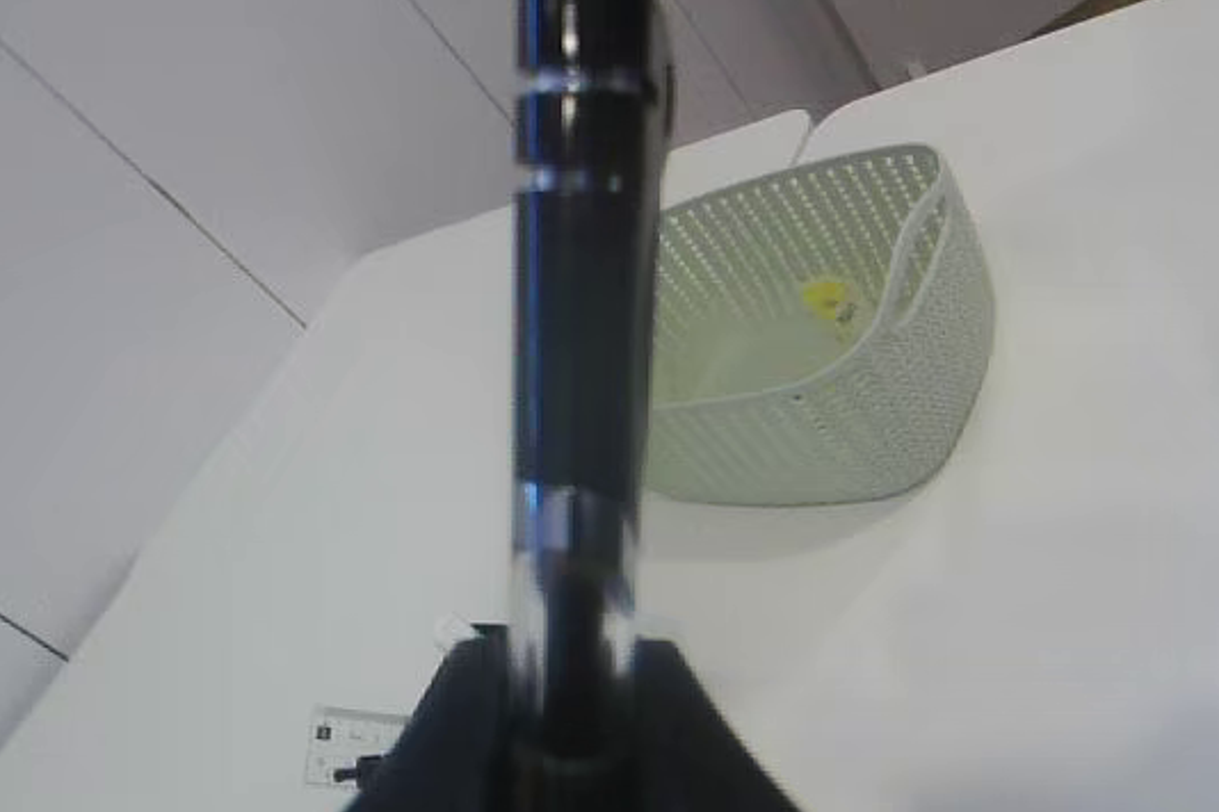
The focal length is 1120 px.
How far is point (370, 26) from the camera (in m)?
1.228
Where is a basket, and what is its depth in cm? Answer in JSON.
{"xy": [825, 318], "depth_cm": 59.4}
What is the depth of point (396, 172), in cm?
124.4
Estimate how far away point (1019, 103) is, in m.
0.636
